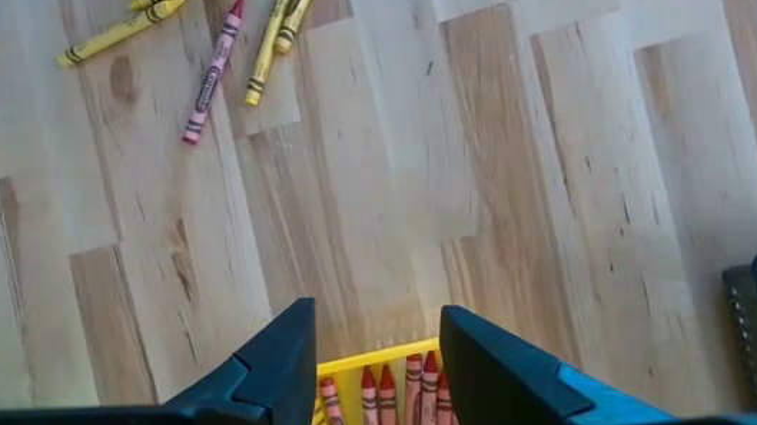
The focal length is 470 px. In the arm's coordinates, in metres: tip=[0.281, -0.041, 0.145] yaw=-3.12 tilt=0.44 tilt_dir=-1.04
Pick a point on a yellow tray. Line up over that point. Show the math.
Yellow tray: at (326, 368)
Where the gripper would land: (427, 281)
Error right in the picture ~ -0.044 m
Error up in the picture ~ -0.038 m
Picture right, in the arm's axes = (cos(yaw), sin(yaw)) = (cos(-3.12), sin(-3.12)) = (-1.000, -0.022)
Picture up, in the arm's axes = (-sin(yaw), cos(yaw)) = (0.022, -1.000)
Move = error right * picture right + error up * picture up = -0.044 * (-1.000, -0.022) + (-0.038) * (0.022, -1.000) = (0.043, 0.039) m
New position = tip + move = (0.281, -0.041) + (0.043, 0.039) = (0.324, -0.002) m
Length of the move = sqrt(0.043**2 + 0.039**2) = 0.058 m
Lined up before the move (within 0.02 m)? 0.058 >= 0.02, so no
